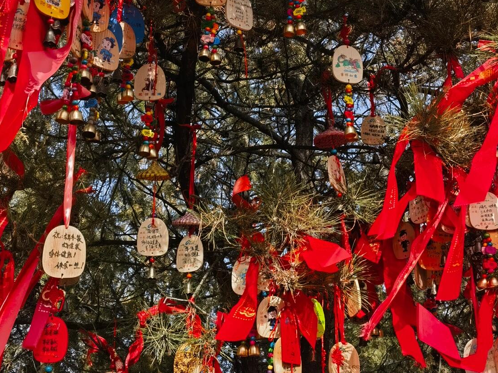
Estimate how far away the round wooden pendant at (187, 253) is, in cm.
217.6
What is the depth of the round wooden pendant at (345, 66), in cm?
232.6
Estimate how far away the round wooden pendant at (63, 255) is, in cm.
182.7
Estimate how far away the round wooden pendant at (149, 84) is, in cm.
218.6
